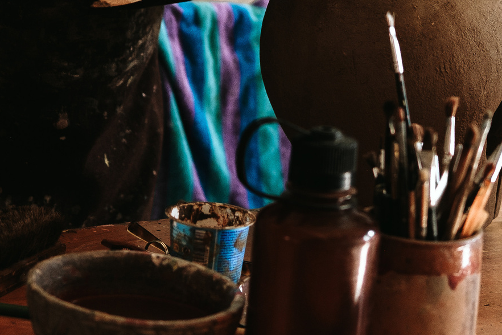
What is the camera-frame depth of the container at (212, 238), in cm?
149.0
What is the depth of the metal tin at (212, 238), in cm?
149.0
